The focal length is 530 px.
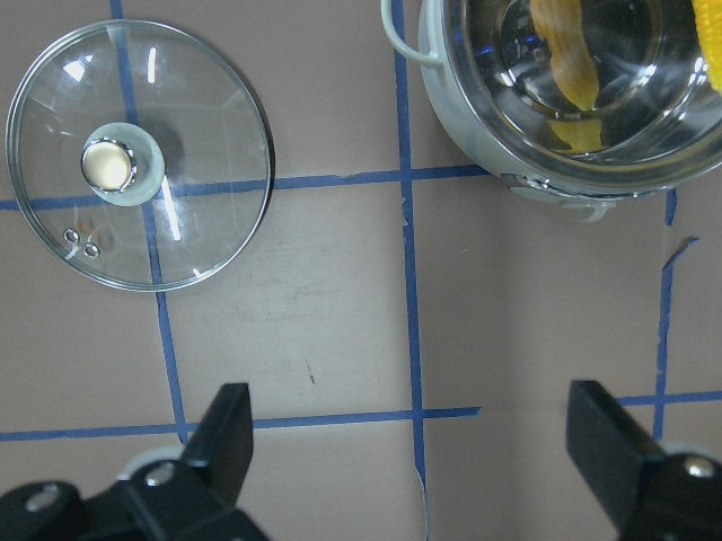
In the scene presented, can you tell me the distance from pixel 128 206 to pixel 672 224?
50.0 centimetres

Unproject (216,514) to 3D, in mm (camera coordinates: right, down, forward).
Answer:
(-24, 39, 84)

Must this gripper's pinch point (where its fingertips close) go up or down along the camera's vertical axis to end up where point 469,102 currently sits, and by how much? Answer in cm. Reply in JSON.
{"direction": "up", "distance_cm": 14.4}

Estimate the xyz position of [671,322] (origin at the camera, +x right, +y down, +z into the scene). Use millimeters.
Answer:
(288, 52, 503)

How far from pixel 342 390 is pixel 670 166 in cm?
34.2

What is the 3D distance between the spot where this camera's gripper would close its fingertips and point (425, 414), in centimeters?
38.4

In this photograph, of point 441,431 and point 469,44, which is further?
point 441,431

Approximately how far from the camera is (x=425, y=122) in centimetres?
46.6

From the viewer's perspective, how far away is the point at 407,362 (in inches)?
20.25

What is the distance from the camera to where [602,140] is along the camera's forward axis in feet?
1.365

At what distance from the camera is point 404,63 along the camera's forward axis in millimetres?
455

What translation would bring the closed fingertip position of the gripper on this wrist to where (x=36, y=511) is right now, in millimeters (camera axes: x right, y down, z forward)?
(-68, 3, -70)

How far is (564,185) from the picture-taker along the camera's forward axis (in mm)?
346

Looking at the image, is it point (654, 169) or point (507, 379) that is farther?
point (507, 379)

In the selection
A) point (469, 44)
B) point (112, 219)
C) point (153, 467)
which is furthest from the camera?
point (112, 219)

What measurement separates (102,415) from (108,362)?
0.058 m

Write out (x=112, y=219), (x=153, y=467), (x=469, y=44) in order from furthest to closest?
(x=112, y=219)
(x=469, y=44)
(x=153, y=467)

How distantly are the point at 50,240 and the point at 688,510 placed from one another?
537 millimetres

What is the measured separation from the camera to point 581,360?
0.512m

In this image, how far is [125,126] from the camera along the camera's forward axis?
1.425ft

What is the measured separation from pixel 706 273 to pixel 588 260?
0.112 m

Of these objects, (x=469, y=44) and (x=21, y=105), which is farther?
(x=21, y=105)

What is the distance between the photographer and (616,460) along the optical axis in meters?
0.116

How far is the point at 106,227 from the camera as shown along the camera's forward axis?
19.21 inches

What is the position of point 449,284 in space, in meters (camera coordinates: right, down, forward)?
(0.075, 0.015, 0.497)

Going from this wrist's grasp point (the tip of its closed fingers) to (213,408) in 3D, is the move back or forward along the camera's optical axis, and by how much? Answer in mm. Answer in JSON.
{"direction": "back", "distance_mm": 32}

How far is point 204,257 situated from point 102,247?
0.096m
